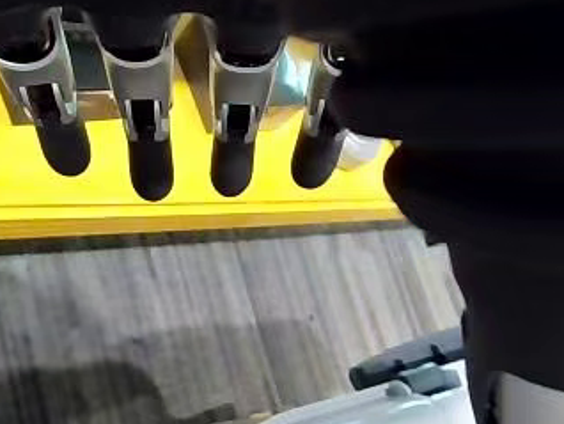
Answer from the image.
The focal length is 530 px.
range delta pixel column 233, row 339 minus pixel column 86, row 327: 4.3 inches
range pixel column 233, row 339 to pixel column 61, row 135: 22.3 inches
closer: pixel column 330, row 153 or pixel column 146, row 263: pixel column 330, row 153
